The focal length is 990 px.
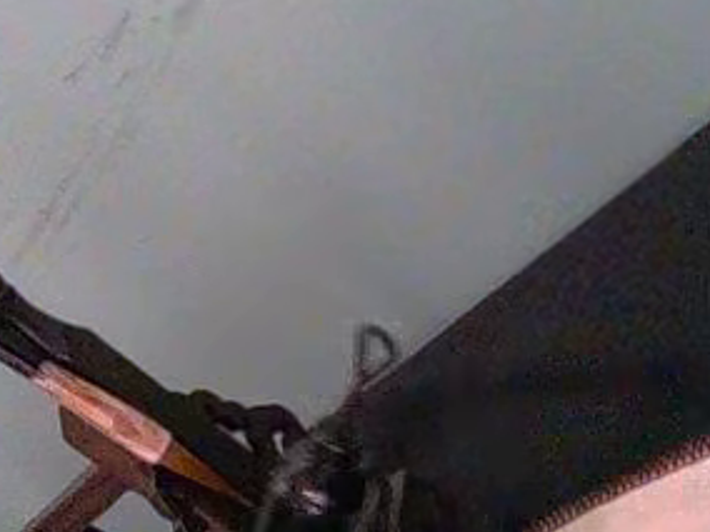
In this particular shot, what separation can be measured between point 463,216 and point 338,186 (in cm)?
5.0

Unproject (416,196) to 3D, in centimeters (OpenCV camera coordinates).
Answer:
(2.3, -2.7, 39.8)

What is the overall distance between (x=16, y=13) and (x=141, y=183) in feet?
0.277

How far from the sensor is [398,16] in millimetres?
361

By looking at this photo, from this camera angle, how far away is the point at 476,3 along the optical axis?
1.165 feet

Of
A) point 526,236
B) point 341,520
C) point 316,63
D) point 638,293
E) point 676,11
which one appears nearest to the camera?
point 341,520

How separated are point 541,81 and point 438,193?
57 mm

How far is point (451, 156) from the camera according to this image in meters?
0.387

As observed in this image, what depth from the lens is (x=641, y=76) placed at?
1.188ft

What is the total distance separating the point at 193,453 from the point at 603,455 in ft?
0.377

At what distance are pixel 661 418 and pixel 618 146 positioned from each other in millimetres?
131

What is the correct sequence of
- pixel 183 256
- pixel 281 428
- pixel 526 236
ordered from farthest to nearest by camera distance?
pixel 183 256
pixel 526 236
pixel 281 428

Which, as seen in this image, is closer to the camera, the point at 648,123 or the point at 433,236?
the point at 648,123

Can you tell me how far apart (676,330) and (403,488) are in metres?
0.093

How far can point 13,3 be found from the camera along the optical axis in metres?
0.371

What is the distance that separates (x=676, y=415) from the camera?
27.2 centimetres

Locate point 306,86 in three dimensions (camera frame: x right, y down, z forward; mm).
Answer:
(-19, -68, 378)

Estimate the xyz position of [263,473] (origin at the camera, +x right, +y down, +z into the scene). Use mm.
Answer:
(-25, 57, 267)

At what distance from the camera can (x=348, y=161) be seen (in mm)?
393

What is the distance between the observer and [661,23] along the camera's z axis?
35.2 centimetres

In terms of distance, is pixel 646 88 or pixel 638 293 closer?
pixel 638 293

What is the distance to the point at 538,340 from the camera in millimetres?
351

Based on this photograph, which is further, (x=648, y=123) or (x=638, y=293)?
(x=648, y=123)
